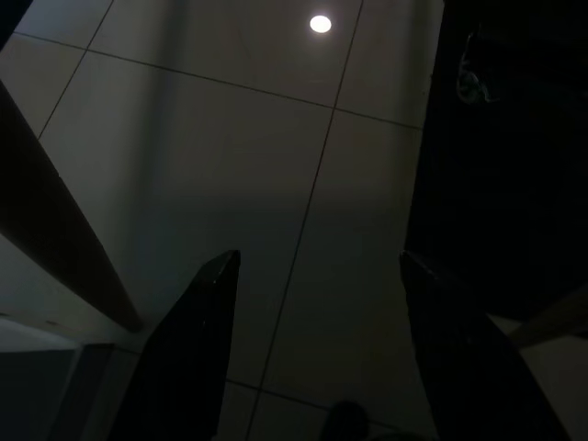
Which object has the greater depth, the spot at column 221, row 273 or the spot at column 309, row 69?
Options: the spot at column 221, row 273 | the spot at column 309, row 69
the spot at column 309, row 69
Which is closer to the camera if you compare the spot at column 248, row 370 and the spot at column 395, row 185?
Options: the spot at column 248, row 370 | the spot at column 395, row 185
the spot at column 248, row 370
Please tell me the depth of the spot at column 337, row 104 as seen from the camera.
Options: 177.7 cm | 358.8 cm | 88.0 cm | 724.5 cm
88.0 cm
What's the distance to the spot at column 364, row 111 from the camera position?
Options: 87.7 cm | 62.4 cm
87.7 cm
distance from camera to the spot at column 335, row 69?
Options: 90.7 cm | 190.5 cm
90.7 cm
